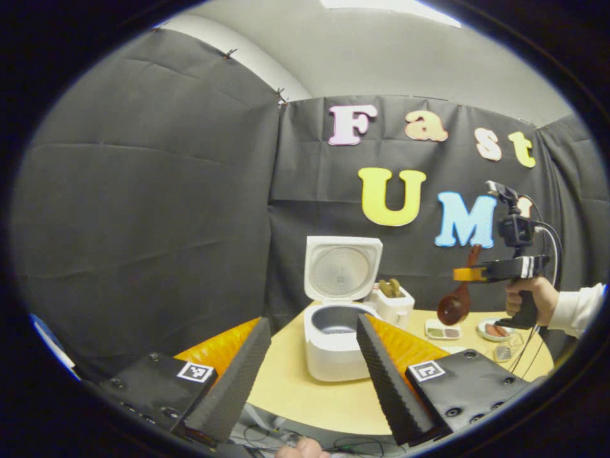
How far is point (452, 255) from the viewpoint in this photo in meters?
0.873

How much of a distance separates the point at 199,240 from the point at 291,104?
4.230 feet

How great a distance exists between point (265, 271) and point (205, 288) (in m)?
0.447

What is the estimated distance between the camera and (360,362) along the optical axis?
392mm

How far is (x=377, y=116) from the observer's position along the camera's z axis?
102.7 cm

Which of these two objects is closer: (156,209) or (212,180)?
(156,209)

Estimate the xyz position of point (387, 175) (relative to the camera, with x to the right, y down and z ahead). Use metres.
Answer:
(0.440, -0.327, 0.995)

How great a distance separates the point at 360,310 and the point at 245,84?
1473 mm

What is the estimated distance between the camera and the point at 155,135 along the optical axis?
52.7 centimetres

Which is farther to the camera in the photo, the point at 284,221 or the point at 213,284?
the point at 284,221

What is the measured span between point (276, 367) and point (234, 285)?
22.73 inches

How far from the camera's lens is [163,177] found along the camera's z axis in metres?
0.610

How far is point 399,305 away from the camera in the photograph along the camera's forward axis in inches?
25.88

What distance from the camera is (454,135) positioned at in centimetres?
82.5

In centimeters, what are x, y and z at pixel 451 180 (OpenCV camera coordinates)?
(79.0, -30.1, 86.2)

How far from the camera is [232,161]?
940 mm

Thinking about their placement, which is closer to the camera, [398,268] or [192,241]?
[192,241]
